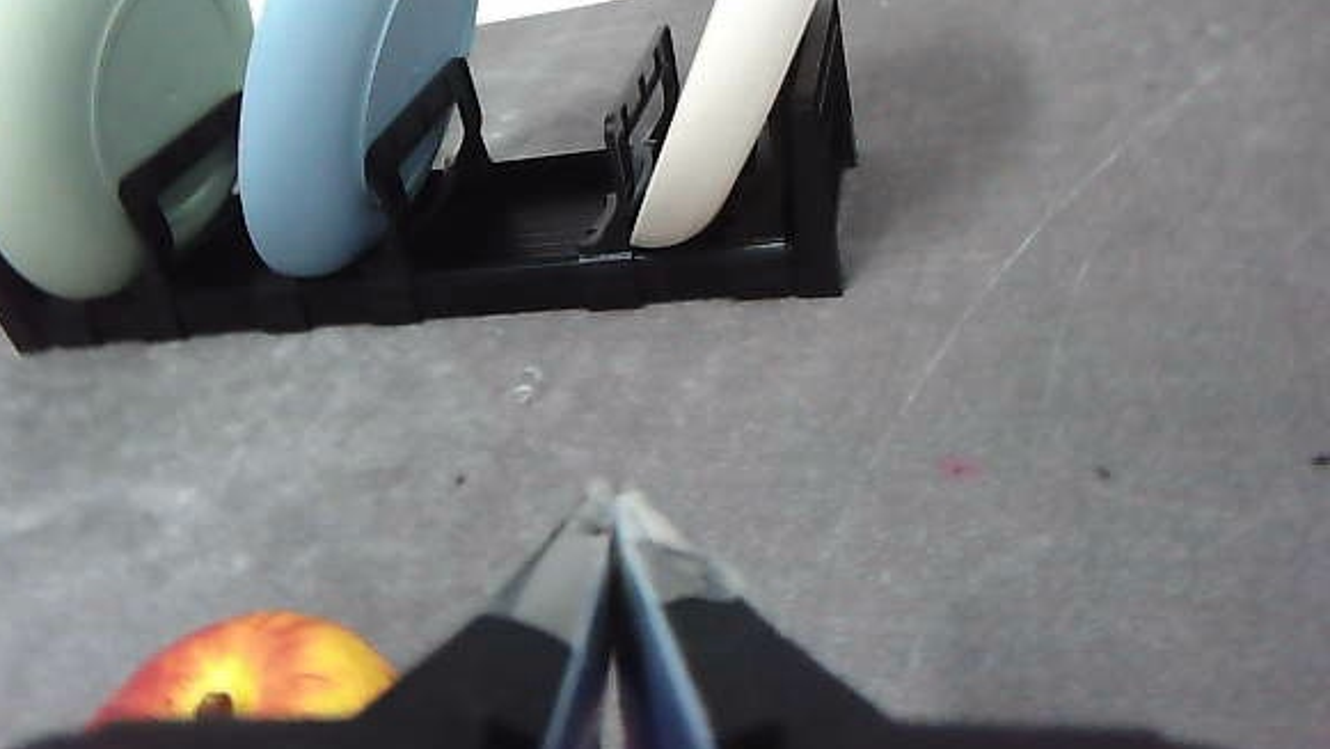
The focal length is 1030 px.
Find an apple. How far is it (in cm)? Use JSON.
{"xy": [243, 674], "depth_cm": 21.3}
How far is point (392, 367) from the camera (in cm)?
41.7
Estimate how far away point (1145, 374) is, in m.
0.310
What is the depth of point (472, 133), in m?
0.500
